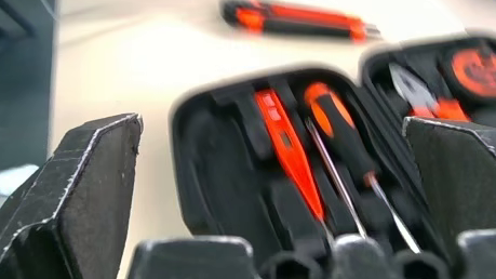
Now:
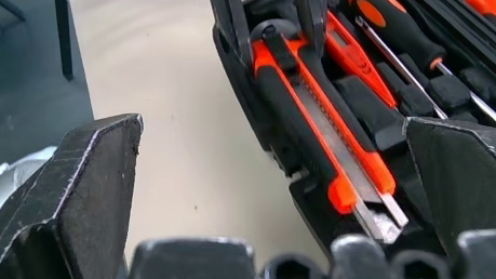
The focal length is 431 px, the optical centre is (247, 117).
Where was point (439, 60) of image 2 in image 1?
[373, 177]
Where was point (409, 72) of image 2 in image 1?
[342, 185]
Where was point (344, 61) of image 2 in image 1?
[285, 162]
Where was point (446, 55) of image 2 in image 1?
[381, 174]
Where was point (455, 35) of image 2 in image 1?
[391, 155]
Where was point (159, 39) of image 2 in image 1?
[128, 107]
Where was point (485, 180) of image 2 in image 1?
on the gripper
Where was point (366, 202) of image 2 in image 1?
out of view
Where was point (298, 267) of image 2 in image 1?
on the gripper
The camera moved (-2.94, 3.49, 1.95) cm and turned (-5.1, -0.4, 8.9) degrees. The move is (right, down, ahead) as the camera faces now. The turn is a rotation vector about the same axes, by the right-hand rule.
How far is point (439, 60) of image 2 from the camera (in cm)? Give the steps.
In image 1: (373, 177)
Lens distortion: small
With the camera's turn undone = (373, 177) rotated by (5.1, 0.4, -8.9) degrees = (380, 118)
Disparity in x = 380 - 439 = -59 px
Pixels from centre = 380 - 247 = 133 px
Depth = (focal length * move right - pixels from centre * move ahead) / disparity = (431 * (-2.94) - 133 * 1.95) / (-59) = (-1267.14 - 259.35) / (-59) = -1526.49 / (-59) = 25.9 cm
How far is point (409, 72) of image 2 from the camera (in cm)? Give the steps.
In image 1: (342, 185)
Lens distortion: small
With the camera's turn undone = (342, 185) rotated by (5.1, 0.4, -8.9) degrees = (351, 131)
Disparity in y = 131 - 72 = 59 px
Pixels from centre = 131 - 117 = 14 px
Depth = (focal length * move down - pixels from centre * move ahead) / disparity = (431 * 3.49 - 14 * 1.95) / 59 = (1504.19 - 27.3) / 59 = 1476.89 / 59 = 25.0 cm
